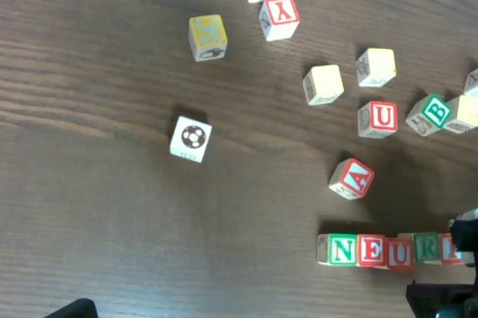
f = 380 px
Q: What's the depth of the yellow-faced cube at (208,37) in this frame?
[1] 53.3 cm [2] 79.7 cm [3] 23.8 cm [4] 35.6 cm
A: 4
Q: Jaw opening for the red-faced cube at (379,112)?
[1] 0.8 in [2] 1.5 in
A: 2
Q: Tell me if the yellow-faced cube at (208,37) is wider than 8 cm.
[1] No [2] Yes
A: 1
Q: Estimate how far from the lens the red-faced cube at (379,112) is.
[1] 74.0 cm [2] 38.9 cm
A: 2
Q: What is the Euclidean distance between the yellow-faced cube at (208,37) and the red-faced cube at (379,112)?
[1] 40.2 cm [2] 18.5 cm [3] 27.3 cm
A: 2
